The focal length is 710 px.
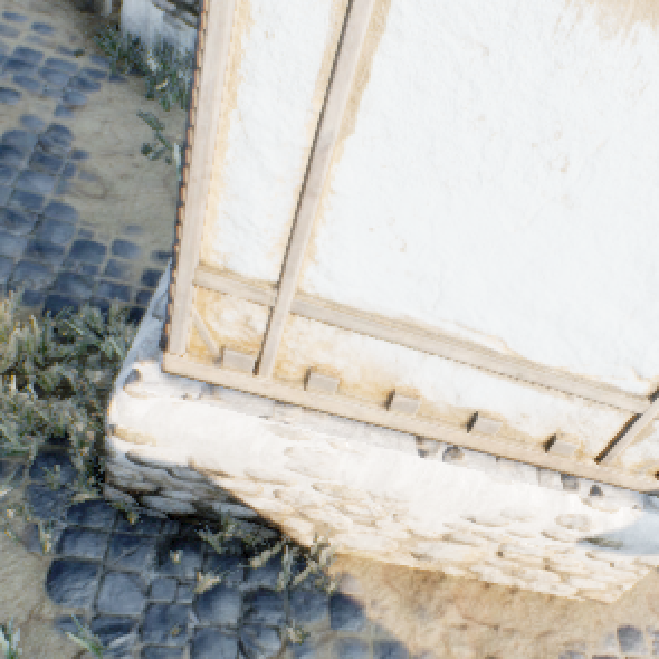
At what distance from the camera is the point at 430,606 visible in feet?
14.0

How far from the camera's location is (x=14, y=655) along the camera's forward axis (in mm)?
3606

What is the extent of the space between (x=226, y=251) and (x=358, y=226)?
600mm

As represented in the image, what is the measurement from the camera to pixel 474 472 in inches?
151

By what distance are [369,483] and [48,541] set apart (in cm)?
168

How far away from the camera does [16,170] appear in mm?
6224

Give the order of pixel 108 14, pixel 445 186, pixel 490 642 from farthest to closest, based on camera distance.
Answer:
pixel 108 14 > pixel 490 642 > pixel 445 186

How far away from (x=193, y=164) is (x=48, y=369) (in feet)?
7.31

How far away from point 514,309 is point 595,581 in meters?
2.23

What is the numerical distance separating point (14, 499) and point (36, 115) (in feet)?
12.2

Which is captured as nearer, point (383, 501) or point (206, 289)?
point (206, 289)

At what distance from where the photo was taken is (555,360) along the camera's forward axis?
11.4ft

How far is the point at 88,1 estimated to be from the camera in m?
8.08

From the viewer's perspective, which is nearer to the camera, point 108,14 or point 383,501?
point 383,501

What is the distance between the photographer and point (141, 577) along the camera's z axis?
407cm

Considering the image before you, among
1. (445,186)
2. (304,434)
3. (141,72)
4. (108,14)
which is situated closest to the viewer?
(445,186)

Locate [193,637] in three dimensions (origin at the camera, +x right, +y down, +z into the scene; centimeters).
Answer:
(-71, 167, 388)

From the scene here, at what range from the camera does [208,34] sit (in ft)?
8.82

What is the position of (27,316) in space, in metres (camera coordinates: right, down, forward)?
(-1.90, -0.04, 5.22)

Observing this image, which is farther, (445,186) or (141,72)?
(141,72)

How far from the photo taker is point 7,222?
5802 mm

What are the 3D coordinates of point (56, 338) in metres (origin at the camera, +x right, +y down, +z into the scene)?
(-1.71, 0.10, 5.14)

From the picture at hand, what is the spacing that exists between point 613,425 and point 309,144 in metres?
2.18
